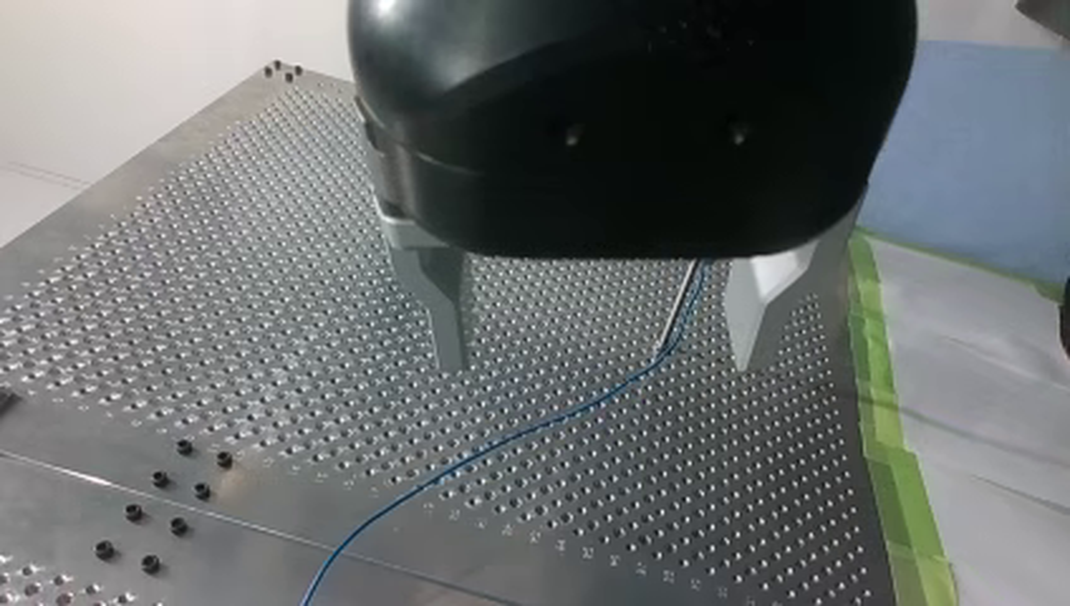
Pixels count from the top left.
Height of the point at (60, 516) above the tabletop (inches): 0.0
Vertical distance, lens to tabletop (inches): 17.8
